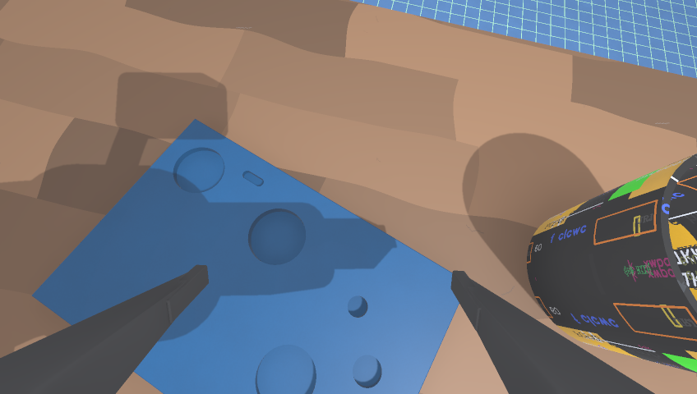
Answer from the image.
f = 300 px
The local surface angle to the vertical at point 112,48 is 90 degrees.
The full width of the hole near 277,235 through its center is 3 centimeters.
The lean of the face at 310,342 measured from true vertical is 90 degrees.
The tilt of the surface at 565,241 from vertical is 3 degrees.
